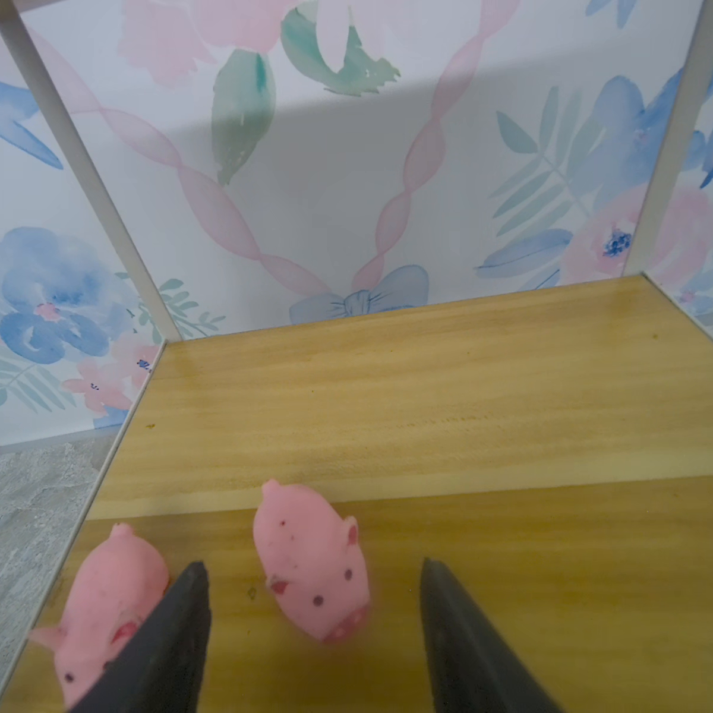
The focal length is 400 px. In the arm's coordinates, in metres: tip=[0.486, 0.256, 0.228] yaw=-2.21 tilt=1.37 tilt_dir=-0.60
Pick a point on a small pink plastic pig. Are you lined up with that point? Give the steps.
Small pink plastic pig: at (308, 548)
Spot straight below the gripper: (338, 648)
Offset right in the image ≈ -0.005 m
Offset up in the image ≈ 0.019 m
Image right, in the arm's axes = (cos(yaw), sin(yaw)) = (cos(-2.21), sin(-2.21)) = (-0.597, -0.803)
Image up, in the arm's axes = (-sin(yaw), cos(yaw)) = (0.803, -0.597)
Move = offset right · image right + offset up · image up = -0.005 · (-0.597, -0.803) + 0.019 · (0.803, -0.597) = (0.018, -0.007) m
Target = tip + move = (0.486, 0.256) + (0.018, -0.007) = (0.504, 0.249) m
Length of the move = √(0.018² + (-0.007)²) = 0.019 m
Lined up (within 0.02 m)? 0.019 < 0.02, so yes
